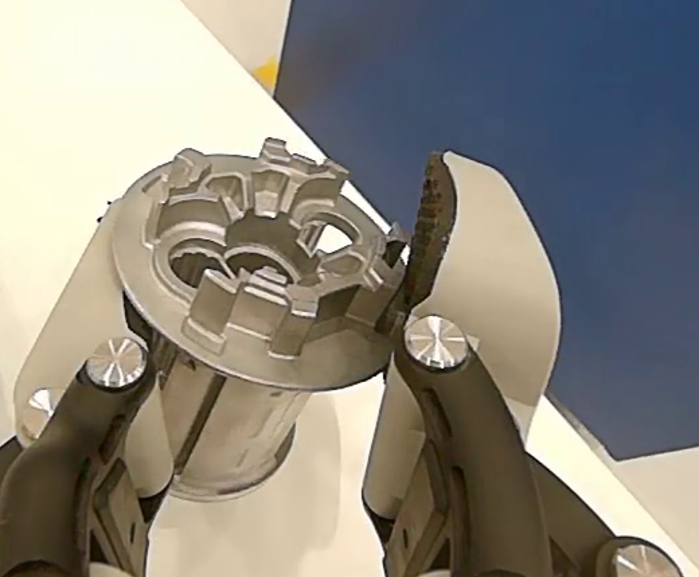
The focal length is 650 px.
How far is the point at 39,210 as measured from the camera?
7.49 inches

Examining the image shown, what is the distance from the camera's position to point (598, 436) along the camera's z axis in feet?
2.884

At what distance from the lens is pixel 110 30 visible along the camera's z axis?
0.700 feet

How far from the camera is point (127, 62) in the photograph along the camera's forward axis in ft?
0.692

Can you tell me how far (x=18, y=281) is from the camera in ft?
0.601

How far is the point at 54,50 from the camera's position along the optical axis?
0.207 meters

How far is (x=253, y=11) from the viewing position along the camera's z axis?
1019 millimetres

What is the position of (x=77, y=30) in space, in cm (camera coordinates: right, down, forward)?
(-9.9, -9.0, 21.2)

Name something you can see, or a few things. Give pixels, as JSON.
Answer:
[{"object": "flanged metal casting", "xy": [252, 269]}]

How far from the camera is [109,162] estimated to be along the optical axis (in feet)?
0.652
